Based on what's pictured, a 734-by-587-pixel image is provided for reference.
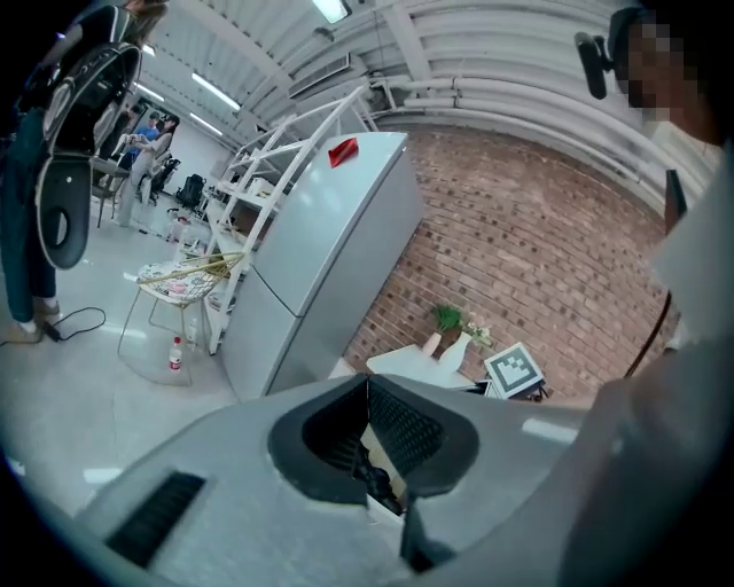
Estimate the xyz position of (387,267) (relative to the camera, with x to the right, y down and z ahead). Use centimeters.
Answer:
(13.1, -11.9, 101.3)

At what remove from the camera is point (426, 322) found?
98.3 centimetres

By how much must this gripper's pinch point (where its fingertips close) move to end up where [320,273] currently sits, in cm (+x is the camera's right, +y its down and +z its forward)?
(-16.7, -10.5, 49.8)

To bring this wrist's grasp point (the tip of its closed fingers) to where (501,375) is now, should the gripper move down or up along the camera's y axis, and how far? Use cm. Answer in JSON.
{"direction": "down", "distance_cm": 6.7}

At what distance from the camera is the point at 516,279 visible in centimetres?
79.1

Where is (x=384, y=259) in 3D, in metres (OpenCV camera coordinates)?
(0.109, -0.155, 0.945)

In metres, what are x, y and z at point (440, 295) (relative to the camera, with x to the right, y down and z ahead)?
(0.450, 0.045, 0.977)

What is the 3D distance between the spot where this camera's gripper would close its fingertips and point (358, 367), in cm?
111.9

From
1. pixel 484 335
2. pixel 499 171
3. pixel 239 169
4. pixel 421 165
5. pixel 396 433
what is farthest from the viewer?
pixel 239 169

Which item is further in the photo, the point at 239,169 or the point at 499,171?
the point at 239,169

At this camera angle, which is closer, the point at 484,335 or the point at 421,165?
the point at 484,335

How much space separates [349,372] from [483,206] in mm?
1425

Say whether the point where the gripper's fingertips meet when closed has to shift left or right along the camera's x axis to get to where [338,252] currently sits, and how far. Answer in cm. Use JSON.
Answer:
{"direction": "left", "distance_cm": 10.7}

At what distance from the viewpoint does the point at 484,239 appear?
0.916 meters

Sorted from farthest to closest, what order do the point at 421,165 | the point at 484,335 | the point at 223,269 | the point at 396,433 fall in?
the point at 421,165
the point at 223,269
the point at 484,335
the point at 396,433

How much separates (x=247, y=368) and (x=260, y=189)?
3.805 feet

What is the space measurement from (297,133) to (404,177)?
166.3 cm

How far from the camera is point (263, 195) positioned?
990 millimetres

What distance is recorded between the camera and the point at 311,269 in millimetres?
619

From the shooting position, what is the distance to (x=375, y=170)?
58.5 cm

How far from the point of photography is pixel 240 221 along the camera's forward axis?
2506 mm

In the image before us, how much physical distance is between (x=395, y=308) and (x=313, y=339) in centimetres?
54.2

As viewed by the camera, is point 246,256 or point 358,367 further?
point 358,367

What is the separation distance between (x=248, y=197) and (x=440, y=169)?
4.874 feet

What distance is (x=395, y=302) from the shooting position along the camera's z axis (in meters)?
1.099

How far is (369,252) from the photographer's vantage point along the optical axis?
0.796m

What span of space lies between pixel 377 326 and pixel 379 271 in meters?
0.381
